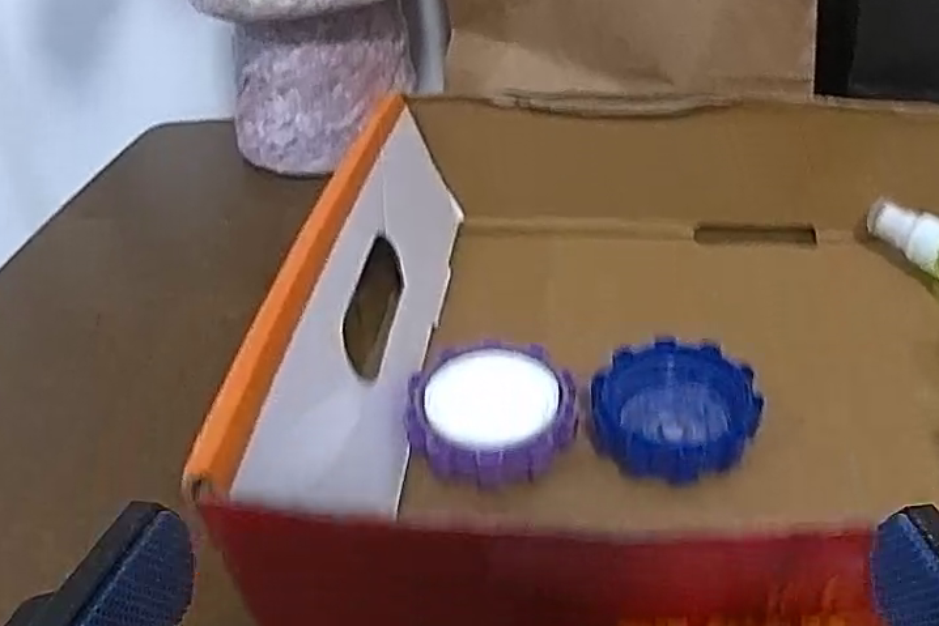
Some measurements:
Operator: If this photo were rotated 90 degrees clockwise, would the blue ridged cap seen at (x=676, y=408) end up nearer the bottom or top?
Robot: bottom
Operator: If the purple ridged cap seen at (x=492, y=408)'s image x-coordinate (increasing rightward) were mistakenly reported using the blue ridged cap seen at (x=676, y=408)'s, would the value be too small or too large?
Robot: too large
